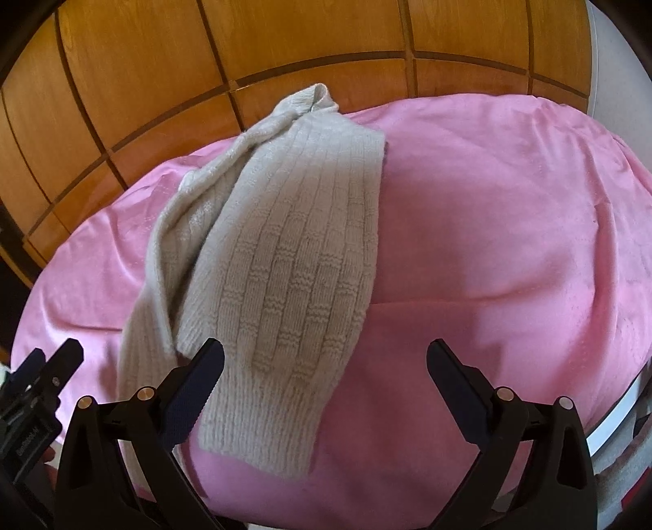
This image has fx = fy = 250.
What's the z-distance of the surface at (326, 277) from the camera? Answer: 17.9 centimetres.
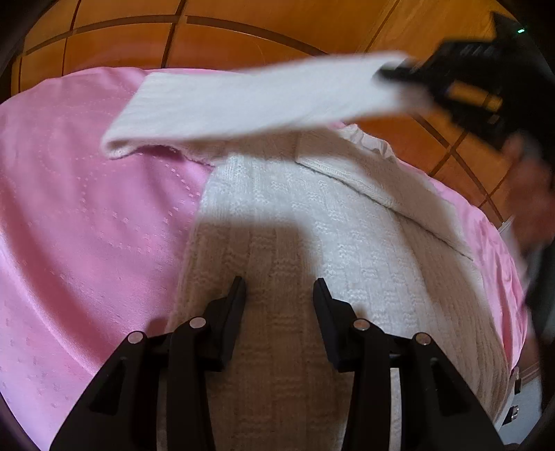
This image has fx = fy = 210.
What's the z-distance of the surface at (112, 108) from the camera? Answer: 16.1 centimetres.
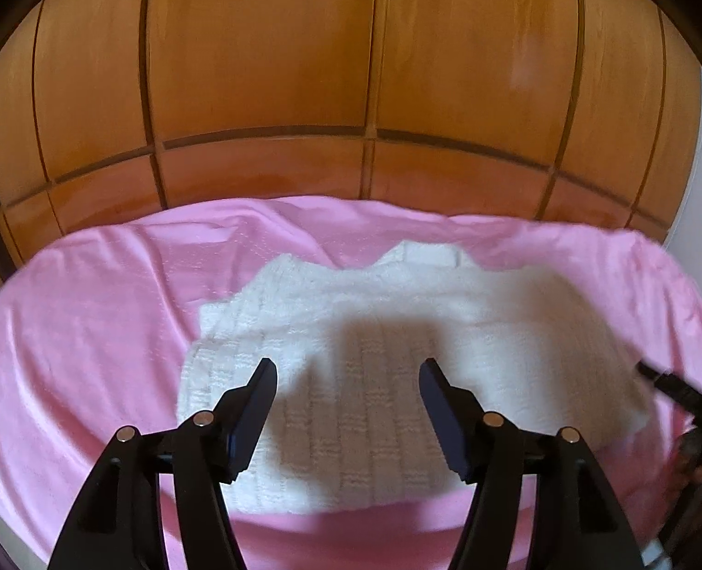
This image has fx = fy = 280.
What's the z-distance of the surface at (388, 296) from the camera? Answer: 25.9 centimetres.
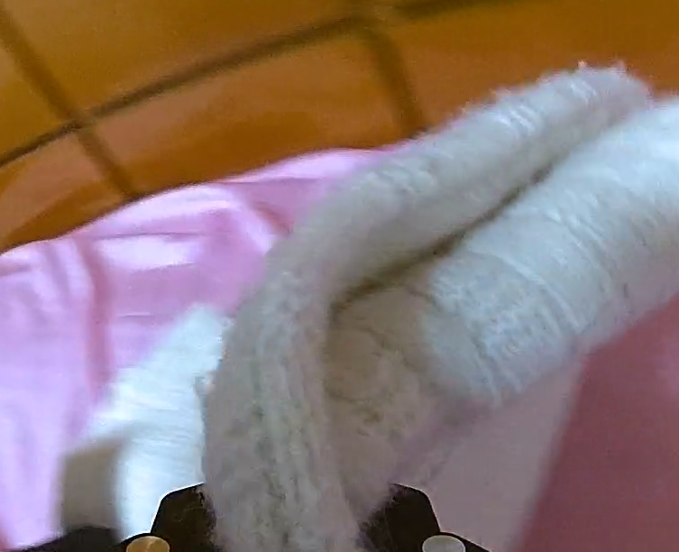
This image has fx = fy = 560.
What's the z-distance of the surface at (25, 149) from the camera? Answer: 65.6 centimetres.
